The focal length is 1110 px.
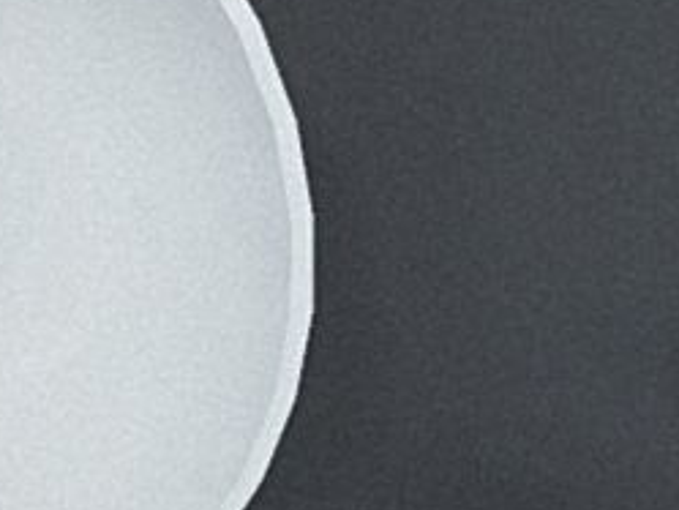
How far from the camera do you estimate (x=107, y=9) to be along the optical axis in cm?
18.8

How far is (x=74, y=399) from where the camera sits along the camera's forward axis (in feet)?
0.695

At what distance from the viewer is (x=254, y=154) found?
0.169 m

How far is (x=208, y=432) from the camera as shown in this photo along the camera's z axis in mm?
185

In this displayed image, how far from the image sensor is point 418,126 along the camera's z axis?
219mm
